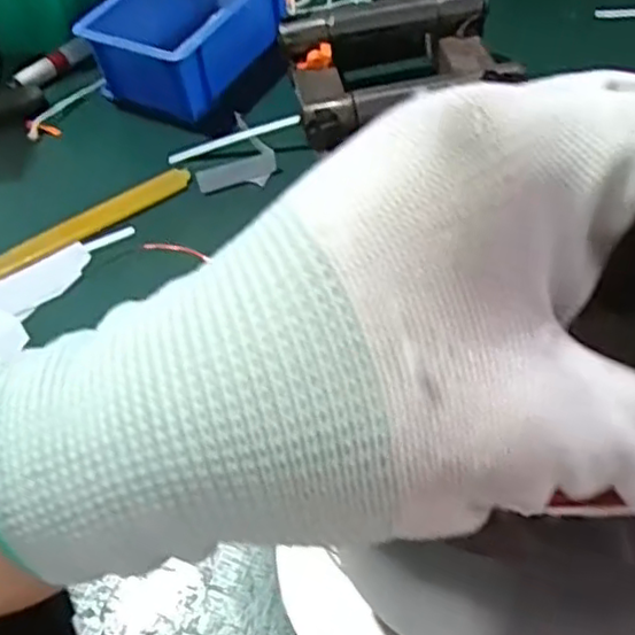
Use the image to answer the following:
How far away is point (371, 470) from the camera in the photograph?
12.3cm

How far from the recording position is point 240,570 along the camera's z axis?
1.119ft

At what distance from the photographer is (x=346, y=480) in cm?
12.3

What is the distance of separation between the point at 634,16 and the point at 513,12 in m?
0.091

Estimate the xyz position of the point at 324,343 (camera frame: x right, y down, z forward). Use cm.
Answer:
(0.1, 0.4, 12.4)

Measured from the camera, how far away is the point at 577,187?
0.131 metres

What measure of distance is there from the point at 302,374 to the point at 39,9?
579 mm

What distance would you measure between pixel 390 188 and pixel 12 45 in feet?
1.836

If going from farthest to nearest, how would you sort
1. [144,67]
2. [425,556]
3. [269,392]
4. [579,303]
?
[144,67] → [425,556] → [579,303] → [269,392]

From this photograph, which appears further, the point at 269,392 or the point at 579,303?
the point at 579,303

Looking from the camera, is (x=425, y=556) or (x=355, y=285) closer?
(x=355, y=285)

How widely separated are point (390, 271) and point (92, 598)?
270mm

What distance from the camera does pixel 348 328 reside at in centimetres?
12.4

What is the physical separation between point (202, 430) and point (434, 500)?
0.134ft

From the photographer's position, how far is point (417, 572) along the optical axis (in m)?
0.278

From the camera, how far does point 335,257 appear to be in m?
0.127

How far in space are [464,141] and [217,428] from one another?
0.206ft

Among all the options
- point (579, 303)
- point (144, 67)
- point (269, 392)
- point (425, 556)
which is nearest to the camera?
point (269, 392)

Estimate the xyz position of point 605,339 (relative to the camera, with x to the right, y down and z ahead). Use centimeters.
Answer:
(7.8, 0.6, 20.4)

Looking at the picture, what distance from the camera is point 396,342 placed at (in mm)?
123

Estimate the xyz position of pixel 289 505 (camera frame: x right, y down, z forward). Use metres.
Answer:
(-0.005, 0.032, 0.127)

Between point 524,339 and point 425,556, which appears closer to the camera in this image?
point 524,339

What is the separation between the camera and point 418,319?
125mm
